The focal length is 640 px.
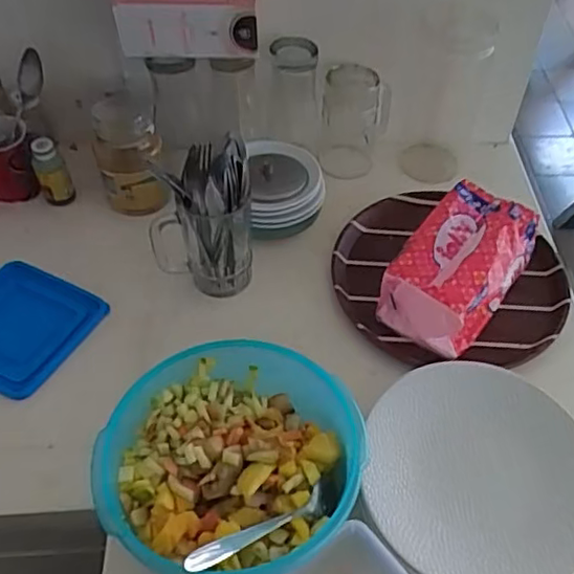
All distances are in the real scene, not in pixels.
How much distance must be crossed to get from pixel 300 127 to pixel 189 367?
40.3 cm

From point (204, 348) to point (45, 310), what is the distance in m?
0.24

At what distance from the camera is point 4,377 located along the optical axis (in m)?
0.67

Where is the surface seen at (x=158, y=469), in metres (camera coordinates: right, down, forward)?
(-0.103, 0.148, 0.524)

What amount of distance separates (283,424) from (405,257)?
223mm

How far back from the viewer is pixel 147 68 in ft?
2.51

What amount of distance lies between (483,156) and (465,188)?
23.8cm

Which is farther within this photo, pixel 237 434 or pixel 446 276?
pixel 446 276

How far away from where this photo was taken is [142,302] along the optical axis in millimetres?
733

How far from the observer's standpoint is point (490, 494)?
530 millimetres

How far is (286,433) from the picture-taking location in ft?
1.89

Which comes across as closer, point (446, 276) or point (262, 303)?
point (446, 276)

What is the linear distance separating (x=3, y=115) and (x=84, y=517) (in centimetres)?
48.0

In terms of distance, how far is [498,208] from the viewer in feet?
2.39

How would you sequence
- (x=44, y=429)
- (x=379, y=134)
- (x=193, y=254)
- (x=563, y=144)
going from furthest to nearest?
(x=563, y=144) > (x=379, y=134) > (x=193, y=254) > (x=44, y=429)

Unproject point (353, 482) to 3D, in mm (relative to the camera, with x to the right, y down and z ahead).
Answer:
(52, 151, 487)

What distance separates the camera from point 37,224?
0.82 meters

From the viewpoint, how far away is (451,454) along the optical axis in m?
0.55

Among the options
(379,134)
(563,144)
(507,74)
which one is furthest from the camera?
(563,144)

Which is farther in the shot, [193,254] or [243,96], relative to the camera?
[243,96]

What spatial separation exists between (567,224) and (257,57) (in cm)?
154.8

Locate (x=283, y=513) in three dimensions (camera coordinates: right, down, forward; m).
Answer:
(-0.002, 0.178, 0.500)

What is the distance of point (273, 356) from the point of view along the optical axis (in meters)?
0.57
